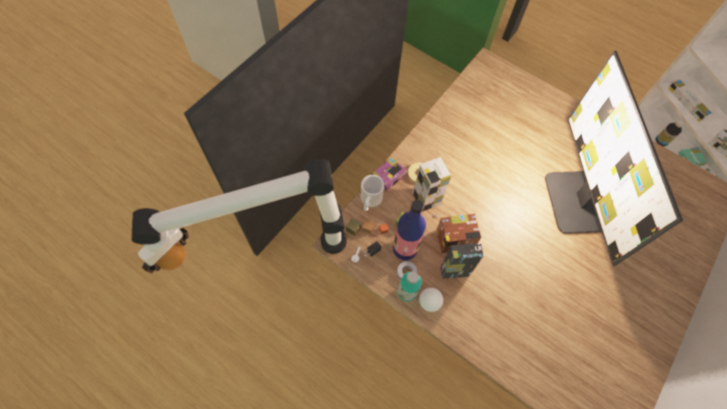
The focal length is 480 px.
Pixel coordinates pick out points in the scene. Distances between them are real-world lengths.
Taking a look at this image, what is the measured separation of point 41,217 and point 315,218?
3.993ft

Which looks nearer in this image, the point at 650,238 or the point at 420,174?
the point at 650,238

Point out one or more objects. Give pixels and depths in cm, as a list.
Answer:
- bottle (409, 232): 127.4 cm
- monitor (613, 171): 132.3 cm
- box (458, 231): 139.5 cm

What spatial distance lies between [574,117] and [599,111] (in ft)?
0.50

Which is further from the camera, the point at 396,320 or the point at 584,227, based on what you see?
the point at 396,320

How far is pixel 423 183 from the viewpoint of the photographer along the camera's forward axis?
141.1 cm

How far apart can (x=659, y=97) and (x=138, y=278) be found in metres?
2.45

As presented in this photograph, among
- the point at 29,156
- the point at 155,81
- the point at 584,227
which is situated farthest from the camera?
the point at 155,81

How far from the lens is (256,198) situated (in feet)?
3.56

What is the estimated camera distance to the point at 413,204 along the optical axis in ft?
3.93

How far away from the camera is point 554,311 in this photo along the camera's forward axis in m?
1.39

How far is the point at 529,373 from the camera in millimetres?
1315

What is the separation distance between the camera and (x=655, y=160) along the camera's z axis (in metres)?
1.14

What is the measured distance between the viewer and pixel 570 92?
259.4 centimetres

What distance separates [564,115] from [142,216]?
1.40 meters

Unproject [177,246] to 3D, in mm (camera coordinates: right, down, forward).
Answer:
(-511, 115, 1345)

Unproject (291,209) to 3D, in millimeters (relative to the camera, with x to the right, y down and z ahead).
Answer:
(-317, 21, 2154)

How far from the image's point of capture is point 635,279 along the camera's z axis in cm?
144.2
